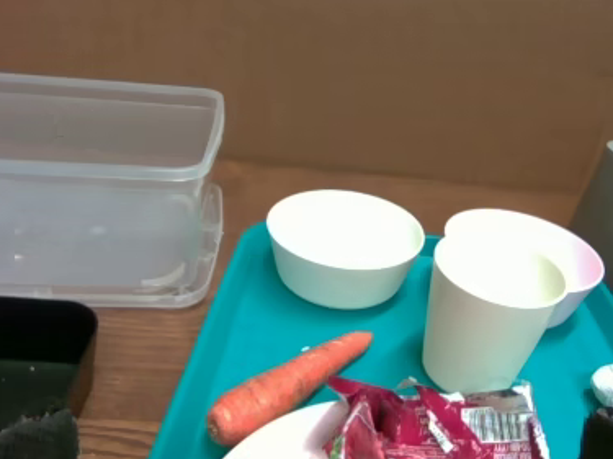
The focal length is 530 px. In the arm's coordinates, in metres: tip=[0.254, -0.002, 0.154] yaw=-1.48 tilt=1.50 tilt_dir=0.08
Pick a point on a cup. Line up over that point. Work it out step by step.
Cup: pixel (497, 281)
Spot straight below the gripper: below the image
Error right in the image ≈ 0.121 m
Error up in the image ≈ 0.212 m
Image right, in the arm's axes = (cos(yaw), sin(yaw)) = (cos(-1.48), sin(-1.48)) = (0.091, -0.996)
Image up, in the arm's axes = (-sin(yaw), cos(yaw)) = (0.996, 0.091)
Move = error right × image right + error up × image up = 0.121 × (0.091, -0.996) + 0.212 × (0.996, 0.091) = (0.222, -0.101) m
Target = tip + move = (0.254, -0.002) + (0.222, -0.101) = (0.476, -0.103) m
Distance to move = √(0.222² + (-0.101)²) = 0.244 m
Already lined up (within 0.02 m)? 0.244 ≥ 0.02, so no
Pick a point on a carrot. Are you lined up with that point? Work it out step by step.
Carrot: pixel (283, 386)
Spot straight below the gripper: below the image
Error right in the image ≈ -0.007 m
Error up in the image ≈ 0.142 m
Image right, in the arm's axes = (cos(yaw), sin(yaw)) = (cos(-1.48), sin(-1.48)) = (0.091, -0.996)
Image up, in the arm's axes = (-sin(yaw), cos(yaw)) = (0.996, 0.091)
Move = error right × image right + error up × image up = -0.007 × (0.091, -0.996) + 0.142 × (0.996, 0.091) = (0.141, 0.020) m
Target = tip + move = (0.254, -0.002) + (0.141, 0.020) = (0.395, 0.018) m
Distance to move = √(0.141² + 0.020²) = 0.142 m
Lined up (within 0.02 m)? 0.142 ≥ 0.02, so no
